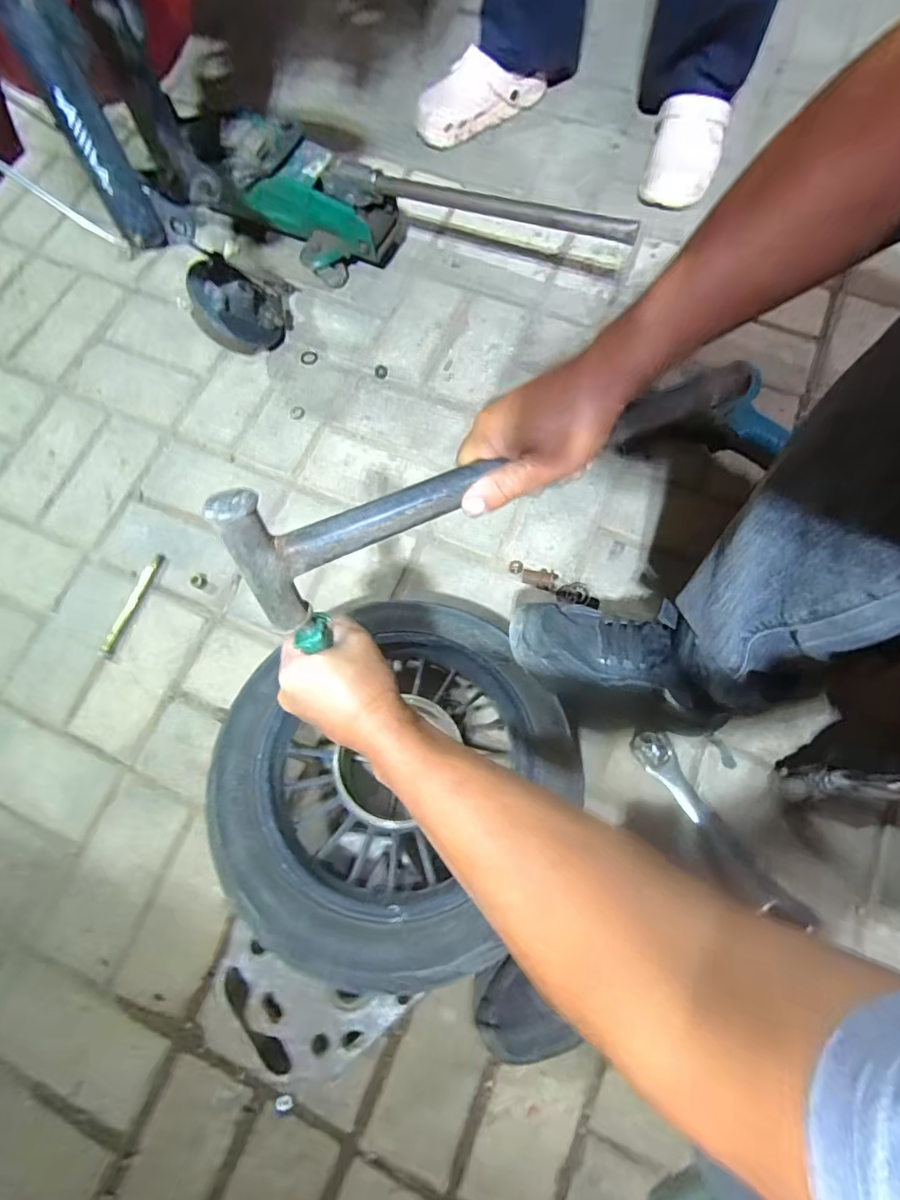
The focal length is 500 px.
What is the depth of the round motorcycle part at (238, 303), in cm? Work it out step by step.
Endpoints: (185, 277), (284, 341)
Real size ≈ 16.2 cm
Size in the image = sqrt((284 - 185)^2 + (341 - 277)^2) = 118 px
Depth = focal length * real size / size in the image = 500 * 16.2 / 118 = 68.6 cm
